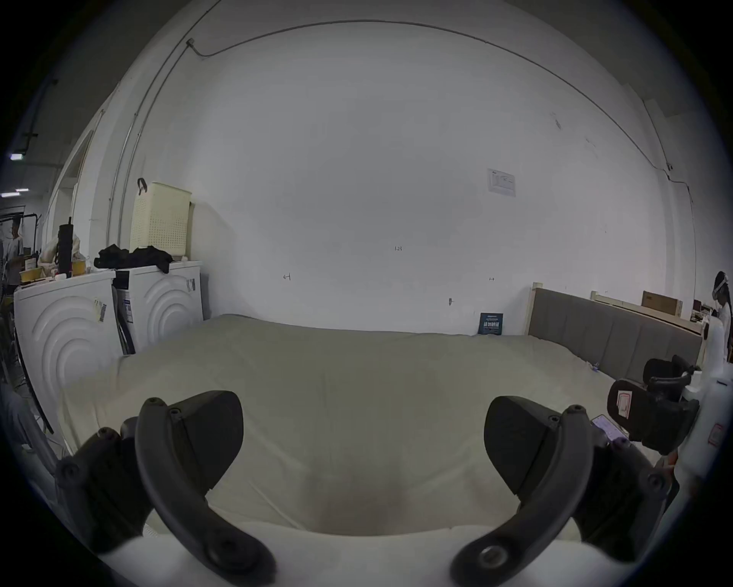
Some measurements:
Tell me how much more distant pixel 297,121 is than pixel 362,459. Report lengths in cm. Digits only. 71.3
Tell me how much more distant pixel 269,166 is than pixel 422,404. Report lengths in cm. Digits only. 57.9
Tell me how much more distant pixel 423,127 is than pixel 200,363. Report lengths in cm. Digits only. 46.9
Tell me the distance between the camera and pixel 422,153. Report lengths in cm. Digits only. 109.2
Length of the straight line joining pixel 200,363 and pixel 423,127? Report lengths in cm. Digits only. 165.7
How distant is pixel 422,153 from pixel 362,459? Report lengths in cm. Digits only. 142.8
